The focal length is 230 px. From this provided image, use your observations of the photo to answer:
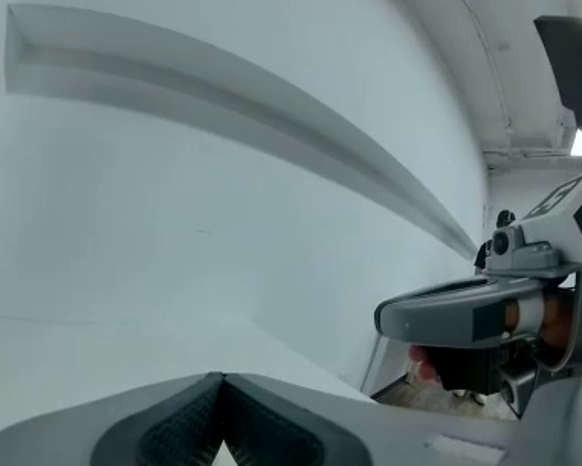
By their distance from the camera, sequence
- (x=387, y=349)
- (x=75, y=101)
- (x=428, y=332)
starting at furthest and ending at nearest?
1. (x=387, y=349)
2. (x=75, y=101)
3. (x=428, y=332)

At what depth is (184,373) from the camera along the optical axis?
0.357 metres

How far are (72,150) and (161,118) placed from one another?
0.791 ft

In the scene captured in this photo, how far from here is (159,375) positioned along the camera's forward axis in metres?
0.326

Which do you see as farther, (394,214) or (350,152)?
(394,214)

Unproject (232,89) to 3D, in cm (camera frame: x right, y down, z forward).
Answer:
(-14.9, -43.7, 63.5)

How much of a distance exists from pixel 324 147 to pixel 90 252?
2.896 feet

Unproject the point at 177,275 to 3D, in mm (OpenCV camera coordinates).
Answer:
(-302, 114, 563)

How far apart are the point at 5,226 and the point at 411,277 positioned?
2.054 meters

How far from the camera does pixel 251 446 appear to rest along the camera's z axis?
6.8 centimetres

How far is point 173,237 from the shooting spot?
55.2 centimetres

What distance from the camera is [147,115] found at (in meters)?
0.491

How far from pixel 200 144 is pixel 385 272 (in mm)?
1185

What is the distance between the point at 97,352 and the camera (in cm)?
31.1

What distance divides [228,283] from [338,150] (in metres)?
0.707

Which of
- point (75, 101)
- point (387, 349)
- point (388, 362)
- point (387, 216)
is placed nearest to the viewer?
point (75, 101)

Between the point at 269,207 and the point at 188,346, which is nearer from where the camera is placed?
the point at 188,346

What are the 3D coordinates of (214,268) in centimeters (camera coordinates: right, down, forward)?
(-21.8, 10.1, 63.7)

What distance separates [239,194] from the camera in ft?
2.238

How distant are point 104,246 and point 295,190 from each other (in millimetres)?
633

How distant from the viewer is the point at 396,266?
1.442 meters

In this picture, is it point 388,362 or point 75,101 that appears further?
point 388,362

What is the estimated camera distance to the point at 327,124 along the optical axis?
81.7 cm
